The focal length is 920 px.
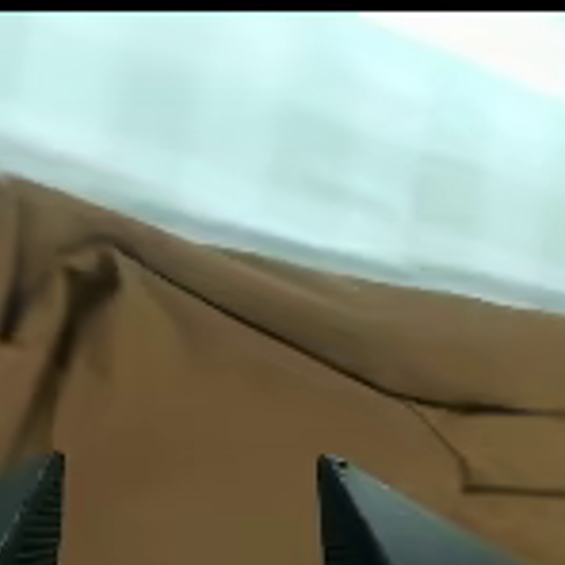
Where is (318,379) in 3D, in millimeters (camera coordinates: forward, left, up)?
(405, -16, -43)

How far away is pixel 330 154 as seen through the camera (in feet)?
1.391

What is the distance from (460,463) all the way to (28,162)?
238 millimetres

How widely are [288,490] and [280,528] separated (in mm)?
17

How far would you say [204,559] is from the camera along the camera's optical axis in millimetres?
370

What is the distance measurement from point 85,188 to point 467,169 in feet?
0.621

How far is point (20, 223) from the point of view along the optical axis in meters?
0.356

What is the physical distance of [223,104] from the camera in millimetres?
404

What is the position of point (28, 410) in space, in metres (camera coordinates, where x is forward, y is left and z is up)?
(0.348, 0.098, -0.050)

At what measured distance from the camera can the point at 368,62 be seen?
0.439m

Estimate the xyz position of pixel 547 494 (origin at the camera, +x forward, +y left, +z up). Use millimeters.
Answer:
(452, -129, -103)

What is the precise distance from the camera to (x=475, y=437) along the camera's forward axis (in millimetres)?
437

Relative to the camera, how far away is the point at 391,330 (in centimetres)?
42.2

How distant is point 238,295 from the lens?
0.392 m

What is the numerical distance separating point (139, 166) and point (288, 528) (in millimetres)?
166

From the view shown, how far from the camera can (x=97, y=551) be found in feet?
1.152

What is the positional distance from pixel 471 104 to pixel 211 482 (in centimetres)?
22.5

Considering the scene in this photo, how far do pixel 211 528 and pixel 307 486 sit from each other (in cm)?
4.7
